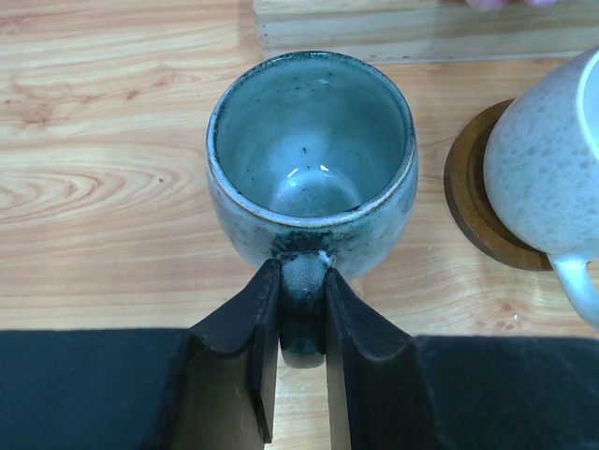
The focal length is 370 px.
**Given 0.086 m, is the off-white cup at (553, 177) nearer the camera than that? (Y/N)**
N.

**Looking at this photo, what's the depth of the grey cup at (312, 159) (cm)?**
Maybe 19.8 cm.

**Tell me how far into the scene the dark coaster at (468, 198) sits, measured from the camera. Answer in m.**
0.219 m from the camera.

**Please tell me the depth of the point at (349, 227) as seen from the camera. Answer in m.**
The depth is 0.132 m.

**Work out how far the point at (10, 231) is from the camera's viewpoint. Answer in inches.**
The depth is 9.5 in.

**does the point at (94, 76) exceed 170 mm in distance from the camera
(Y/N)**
Y.

